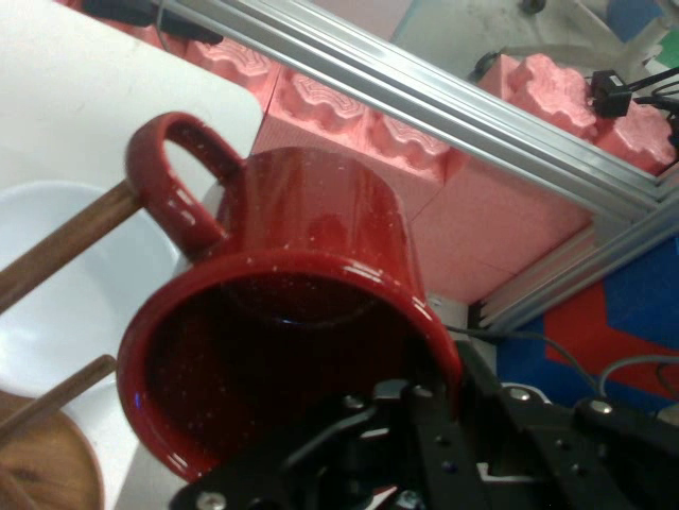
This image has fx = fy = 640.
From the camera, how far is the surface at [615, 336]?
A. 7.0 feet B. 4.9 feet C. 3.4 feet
C. 3.4 feet
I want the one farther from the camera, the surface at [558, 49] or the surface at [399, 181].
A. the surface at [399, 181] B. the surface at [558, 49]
B. the surface at [558, 49]
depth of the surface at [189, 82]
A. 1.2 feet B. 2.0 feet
B. 2.0 feet
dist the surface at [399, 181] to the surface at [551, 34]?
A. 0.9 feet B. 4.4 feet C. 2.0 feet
B. 4.4 feet
